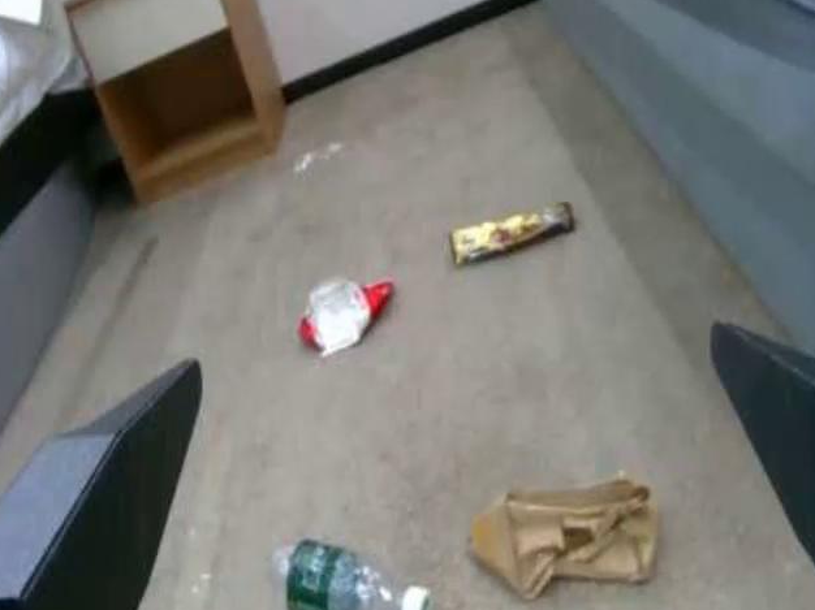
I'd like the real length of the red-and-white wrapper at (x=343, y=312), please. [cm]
About 12.2 cm, I think.
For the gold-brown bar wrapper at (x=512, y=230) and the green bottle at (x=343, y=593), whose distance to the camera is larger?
I think the gold-brown bar wrapper.
